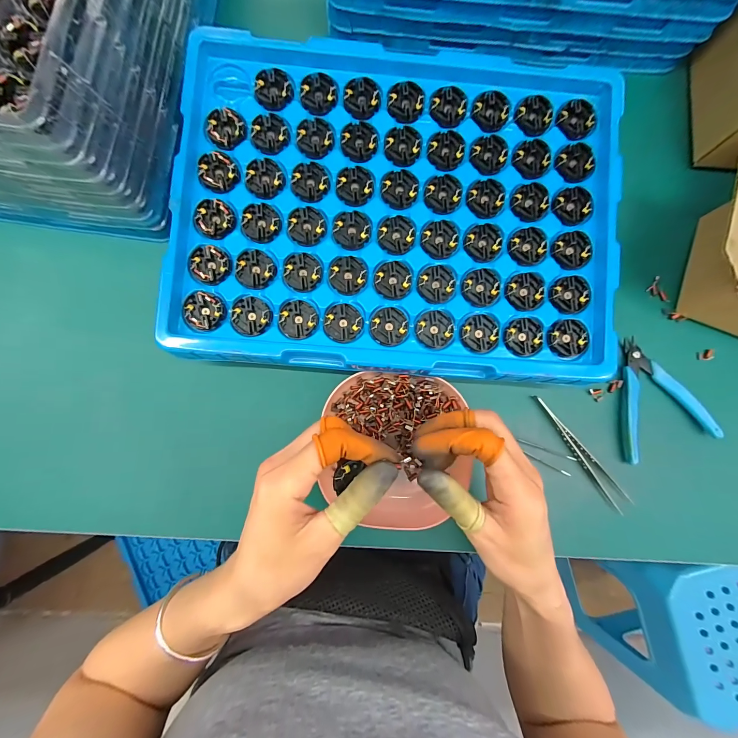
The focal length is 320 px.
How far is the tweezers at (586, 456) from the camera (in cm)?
29.6
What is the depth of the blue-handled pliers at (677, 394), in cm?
30.3
